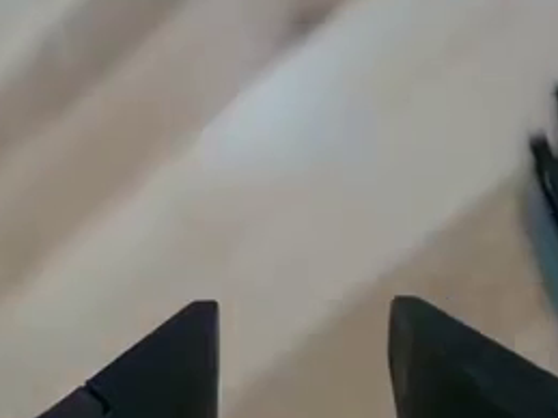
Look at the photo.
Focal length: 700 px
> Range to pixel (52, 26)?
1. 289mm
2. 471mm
1
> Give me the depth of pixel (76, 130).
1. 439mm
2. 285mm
2
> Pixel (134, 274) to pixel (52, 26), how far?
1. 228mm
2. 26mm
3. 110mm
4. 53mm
3
